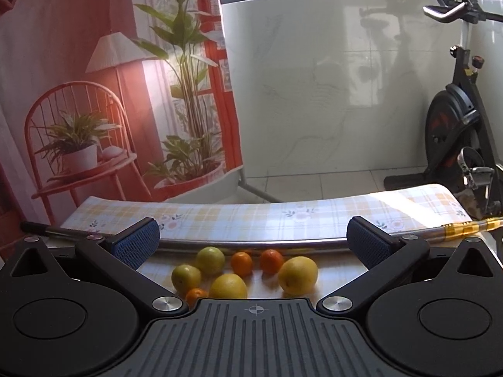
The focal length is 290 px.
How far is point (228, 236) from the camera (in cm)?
53.9
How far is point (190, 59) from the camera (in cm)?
113.8
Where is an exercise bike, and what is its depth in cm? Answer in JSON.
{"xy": [471, 156], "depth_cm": 70.6}
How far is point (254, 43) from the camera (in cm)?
138.0
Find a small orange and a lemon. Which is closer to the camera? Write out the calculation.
Small orange: pixel (271, 260), depth ≈ 42.9 cm
Lemon: pixel (228, 285), depth ≈ 36.9 cm
Depths: 36.9 < 42.9
Answer: lemon
